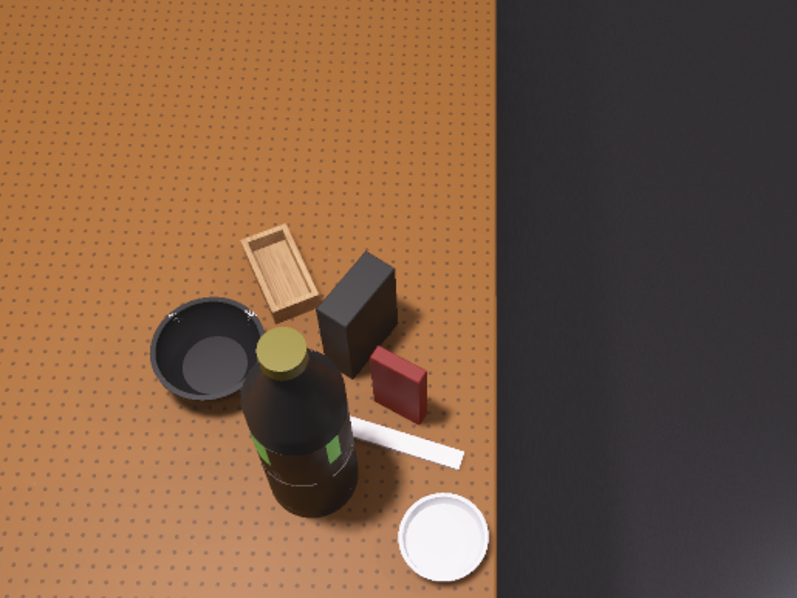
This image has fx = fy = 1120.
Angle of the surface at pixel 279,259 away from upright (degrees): 90°
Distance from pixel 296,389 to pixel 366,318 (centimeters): 17 centimeters
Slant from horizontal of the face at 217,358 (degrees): 0°
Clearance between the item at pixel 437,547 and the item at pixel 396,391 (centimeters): 6 centimeters
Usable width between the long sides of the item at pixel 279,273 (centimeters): 3 centimeters
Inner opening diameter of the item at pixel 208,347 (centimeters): 8 centimeters
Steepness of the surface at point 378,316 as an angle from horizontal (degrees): 90°
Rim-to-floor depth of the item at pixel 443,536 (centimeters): 1 centimeter
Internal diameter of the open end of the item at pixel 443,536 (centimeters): 6 centimeters
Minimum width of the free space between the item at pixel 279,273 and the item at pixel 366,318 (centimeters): 3 centimeters
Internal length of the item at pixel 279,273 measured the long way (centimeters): 7 centimeters
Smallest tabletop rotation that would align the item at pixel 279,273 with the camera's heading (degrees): 21°
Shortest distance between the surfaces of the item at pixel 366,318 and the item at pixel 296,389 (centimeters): 5 centimeters
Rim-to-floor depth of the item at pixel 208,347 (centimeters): 3 centimeters
